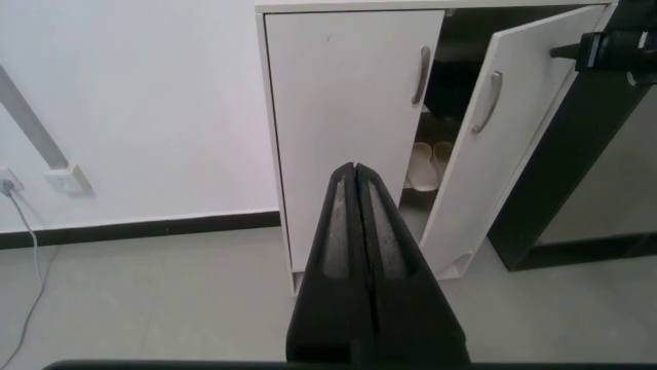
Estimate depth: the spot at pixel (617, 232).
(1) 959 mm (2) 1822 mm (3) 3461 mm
(1)
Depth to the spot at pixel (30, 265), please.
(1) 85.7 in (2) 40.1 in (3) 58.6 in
(2)
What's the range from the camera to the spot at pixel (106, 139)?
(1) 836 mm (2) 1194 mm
(1)
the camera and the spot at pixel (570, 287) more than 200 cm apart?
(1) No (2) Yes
(1)
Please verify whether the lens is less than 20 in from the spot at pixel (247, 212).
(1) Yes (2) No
(2)
